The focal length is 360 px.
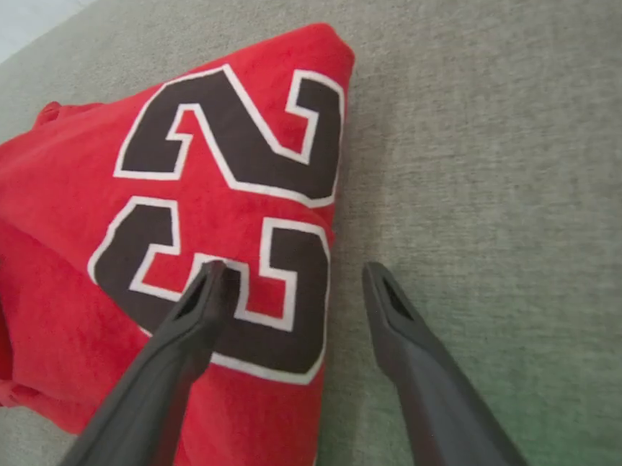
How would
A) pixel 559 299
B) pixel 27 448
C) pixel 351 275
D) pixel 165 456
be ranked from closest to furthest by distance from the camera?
1. pixel 165 456
2. pixel 559 299
3. pixel 351 275
4. pixel 27 448

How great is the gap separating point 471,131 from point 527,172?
0.068 ft

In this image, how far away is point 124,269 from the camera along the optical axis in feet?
0.365

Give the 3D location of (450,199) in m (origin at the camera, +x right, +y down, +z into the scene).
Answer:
(0.042, -0.010, 0.110)

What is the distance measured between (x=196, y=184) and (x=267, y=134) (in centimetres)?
2.6

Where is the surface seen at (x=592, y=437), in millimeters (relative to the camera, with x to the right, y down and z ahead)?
(67, 49, 85)

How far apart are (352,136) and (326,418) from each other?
0.313 ft

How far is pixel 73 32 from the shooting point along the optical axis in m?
0.324

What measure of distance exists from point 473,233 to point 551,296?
0.025 meters

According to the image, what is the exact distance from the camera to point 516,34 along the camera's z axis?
0.117 m

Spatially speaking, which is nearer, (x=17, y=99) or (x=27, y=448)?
(x=27, y=448)

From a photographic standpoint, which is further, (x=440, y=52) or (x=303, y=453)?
(x=440, y=52)

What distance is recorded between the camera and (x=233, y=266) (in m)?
0.099

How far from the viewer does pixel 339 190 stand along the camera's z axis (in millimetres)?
126

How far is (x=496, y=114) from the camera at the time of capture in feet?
0.366

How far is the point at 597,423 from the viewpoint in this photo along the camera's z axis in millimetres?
85

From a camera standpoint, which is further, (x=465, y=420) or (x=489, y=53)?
(x=489, y=53)

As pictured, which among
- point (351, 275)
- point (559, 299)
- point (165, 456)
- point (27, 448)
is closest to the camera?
point (165, 456)

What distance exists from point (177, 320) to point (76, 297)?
0.261 feet

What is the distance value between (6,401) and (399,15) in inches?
9.80

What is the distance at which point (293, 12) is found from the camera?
0.170m

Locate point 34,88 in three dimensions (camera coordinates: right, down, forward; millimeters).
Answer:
(-250, -130, 301)

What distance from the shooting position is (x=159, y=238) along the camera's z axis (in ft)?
0.355
